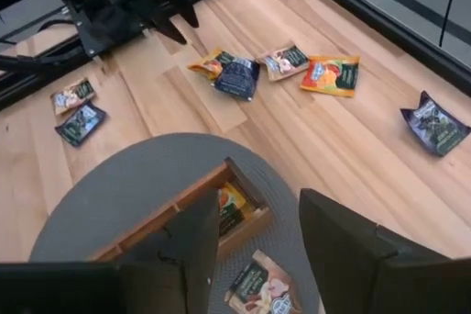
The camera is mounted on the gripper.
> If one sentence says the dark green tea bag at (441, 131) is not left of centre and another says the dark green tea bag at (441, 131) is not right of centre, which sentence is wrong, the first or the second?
The second
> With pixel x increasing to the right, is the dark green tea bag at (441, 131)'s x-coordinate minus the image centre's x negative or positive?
Positive
